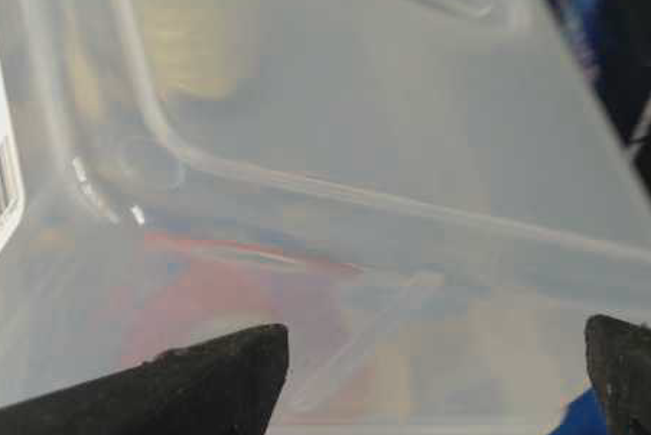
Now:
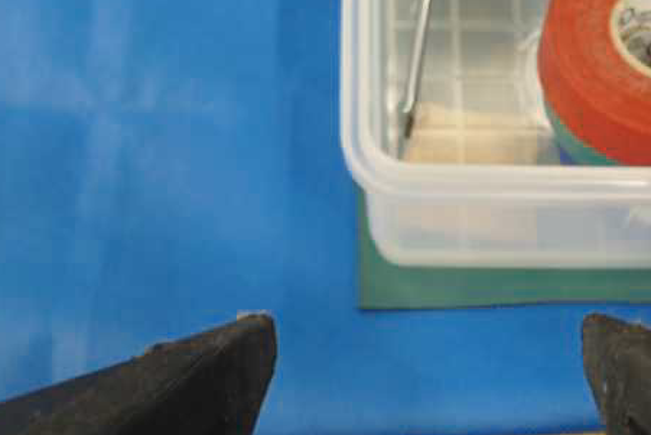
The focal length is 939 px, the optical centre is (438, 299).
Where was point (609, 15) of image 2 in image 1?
hidden
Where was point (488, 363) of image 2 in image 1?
out of view
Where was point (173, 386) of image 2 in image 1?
on the gripper
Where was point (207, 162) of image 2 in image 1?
out of view
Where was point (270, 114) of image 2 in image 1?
out of view
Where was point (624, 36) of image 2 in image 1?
hidden
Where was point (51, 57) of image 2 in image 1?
out of view
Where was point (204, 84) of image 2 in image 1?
out of view
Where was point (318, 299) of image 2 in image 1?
out of view
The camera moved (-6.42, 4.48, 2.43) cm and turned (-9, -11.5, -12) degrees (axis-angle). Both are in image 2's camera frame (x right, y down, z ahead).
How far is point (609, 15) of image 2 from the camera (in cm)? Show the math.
Same point in image 1: hidden, so can't triangulate
Estimated depth ≈ 27.7 cm
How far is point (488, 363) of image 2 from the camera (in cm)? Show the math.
Same point in image 1: out of view, so can't triangulate
Estimated depth ≈ 31.7 cm
